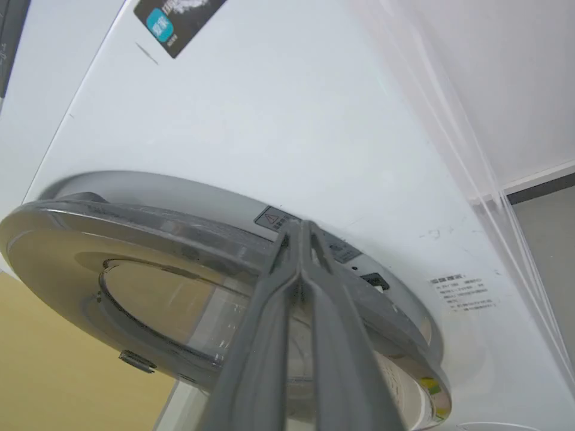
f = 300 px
- In this picture, how far from the camera is the spot at pixel (399,287)?
(A) 9.6 centimeters
(B) 20.9 centimeters
- B
- How far away does the spot at pixel (266,81) sit from the point where this was shot?
(A) 6.3 centimeters
(B) 13.2 centimeters
- B
- Depth-wise, the spot at pixel (0,179) or the spot at pixel (423,144): which comes first?
(A) the spot at pixel (423,144)
(B) the spot at pixel (0,179)
- A
